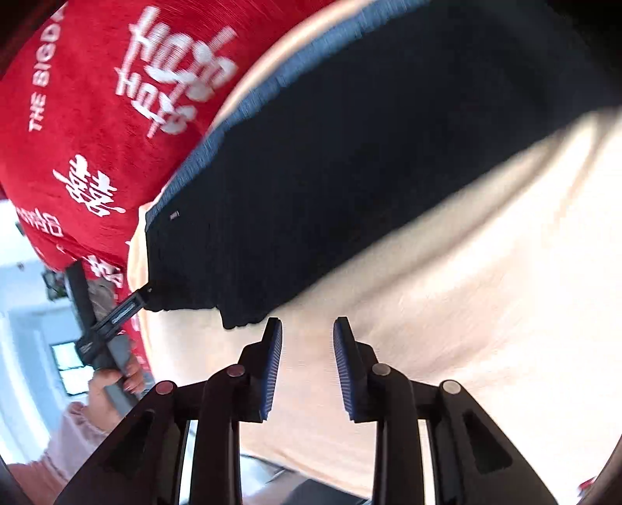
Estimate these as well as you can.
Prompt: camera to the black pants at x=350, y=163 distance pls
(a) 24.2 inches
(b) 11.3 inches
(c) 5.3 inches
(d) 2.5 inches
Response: (c) 5.3 inches

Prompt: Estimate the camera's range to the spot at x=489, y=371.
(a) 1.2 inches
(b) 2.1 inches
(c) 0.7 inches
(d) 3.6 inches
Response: (d) 3.6 inches

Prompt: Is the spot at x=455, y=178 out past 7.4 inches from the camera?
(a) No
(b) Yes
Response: (a) No

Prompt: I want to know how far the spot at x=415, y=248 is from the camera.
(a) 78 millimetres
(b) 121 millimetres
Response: (b) 121 millimetres

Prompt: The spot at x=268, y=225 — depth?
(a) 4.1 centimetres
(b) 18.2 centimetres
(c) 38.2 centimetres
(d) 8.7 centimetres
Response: (b) 18.2 centimetres

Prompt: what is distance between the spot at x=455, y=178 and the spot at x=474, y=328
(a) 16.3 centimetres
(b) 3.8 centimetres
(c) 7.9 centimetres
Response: (c) 7.9 centimetres

